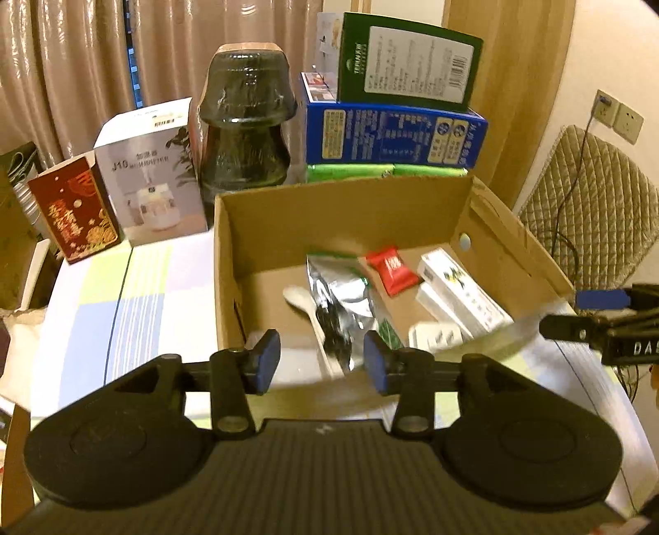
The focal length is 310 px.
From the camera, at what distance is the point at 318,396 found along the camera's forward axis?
0.643 feet

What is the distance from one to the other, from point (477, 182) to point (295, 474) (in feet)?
1.351

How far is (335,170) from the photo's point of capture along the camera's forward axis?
16.97 inches

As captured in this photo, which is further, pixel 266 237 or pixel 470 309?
pixel 266 237

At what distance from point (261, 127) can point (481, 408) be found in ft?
1.153

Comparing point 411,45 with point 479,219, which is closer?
point 411,45

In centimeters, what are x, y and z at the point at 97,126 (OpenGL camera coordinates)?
(-102.7, 62.1, -101.4)

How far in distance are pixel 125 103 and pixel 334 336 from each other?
132.0 centimetres

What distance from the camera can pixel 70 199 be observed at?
0.312 metres

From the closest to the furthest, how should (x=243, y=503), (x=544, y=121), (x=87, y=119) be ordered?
1. (x=243, y=503)
2. (x=544, y=121)
3. (x=87, y=119)

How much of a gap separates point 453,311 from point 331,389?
20.6 centimetres

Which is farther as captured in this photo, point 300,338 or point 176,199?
point 176,199

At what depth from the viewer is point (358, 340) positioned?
0.299 meters

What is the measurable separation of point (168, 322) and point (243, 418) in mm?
328

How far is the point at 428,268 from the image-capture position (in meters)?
0.361

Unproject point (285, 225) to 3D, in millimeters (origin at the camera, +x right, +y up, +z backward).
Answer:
(-45, 44, -354)

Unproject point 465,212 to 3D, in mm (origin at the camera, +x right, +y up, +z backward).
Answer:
(203, 74, -409)

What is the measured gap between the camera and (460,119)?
386 mm

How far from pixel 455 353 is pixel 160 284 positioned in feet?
1.196

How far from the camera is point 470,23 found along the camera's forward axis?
45.2 centimetres

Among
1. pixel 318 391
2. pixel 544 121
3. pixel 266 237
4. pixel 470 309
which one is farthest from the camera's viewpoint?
pixel 544 121

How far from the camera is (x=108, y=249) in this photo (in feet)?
1.345

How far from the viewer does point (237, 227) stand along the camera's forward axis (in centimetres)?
33.5
